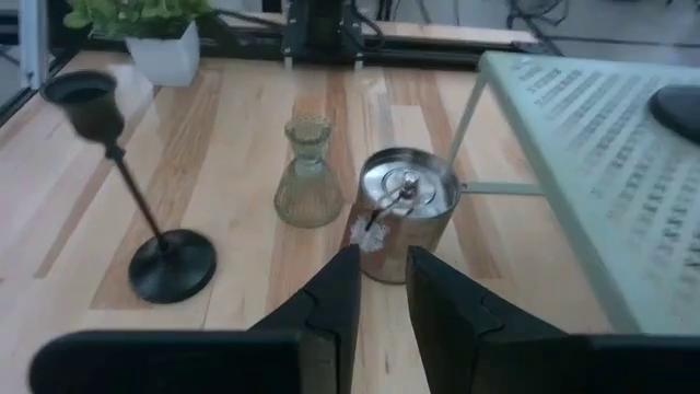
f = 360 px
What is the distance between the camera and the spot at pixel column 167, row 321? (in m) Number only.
0.267
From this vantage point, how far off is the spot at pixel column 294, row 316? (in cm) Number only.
6.3
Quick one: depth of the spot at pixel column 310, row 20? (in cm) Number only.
51.4
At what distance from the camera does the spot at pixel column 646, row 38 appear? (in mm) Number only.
3076
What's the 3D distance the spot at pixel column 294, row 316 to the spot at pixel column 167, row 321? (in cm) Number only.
25.2
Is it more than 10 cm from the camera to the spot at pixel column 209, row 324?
Yes.
